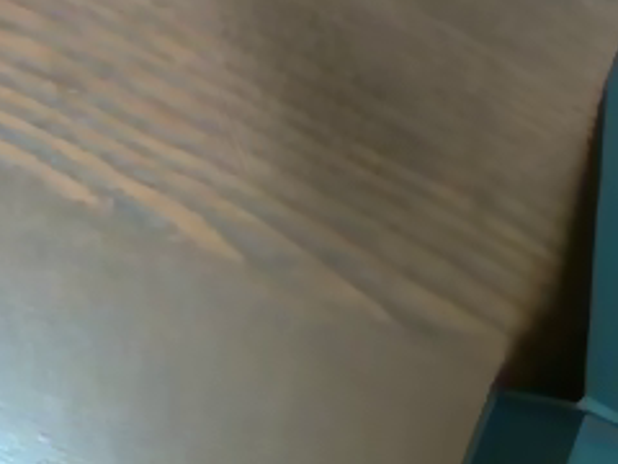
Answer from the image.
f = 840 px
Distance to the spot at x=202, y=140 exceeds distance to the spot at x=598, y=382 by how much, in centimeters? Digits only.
5.5
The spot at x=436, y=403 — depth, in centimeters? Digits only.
38.5
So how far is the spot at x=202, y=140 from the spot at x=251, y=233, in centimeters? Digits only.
4.5
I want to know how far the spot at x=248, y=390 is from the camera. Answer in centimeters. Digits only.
36.6
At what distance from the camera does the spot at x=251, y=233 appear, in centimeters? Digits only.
37.3
